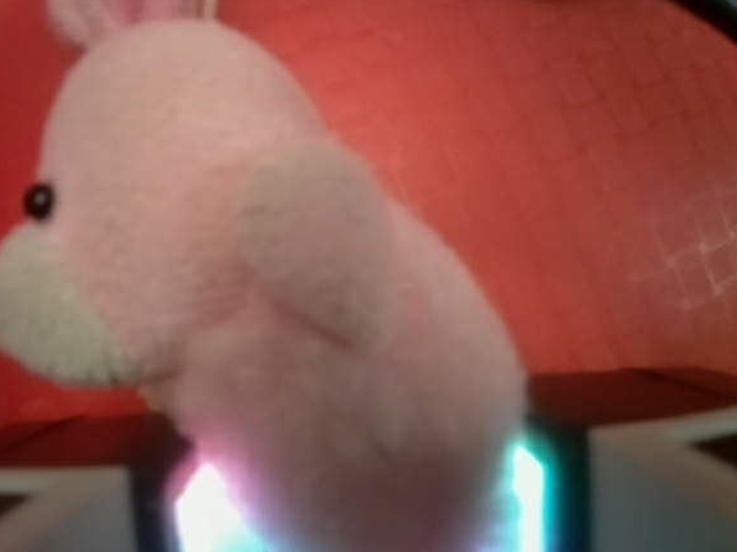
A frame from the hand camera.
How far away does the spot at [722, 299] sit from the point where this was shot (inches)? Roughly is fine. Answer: ~3 inches
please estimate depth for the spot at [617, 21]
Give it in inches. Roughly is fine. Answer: ~3 inches
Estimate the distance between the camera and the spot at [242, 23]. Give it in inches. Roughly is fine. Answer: ~3 inches
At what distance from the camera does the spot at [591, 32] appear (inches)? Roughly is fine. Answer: ~3 inches
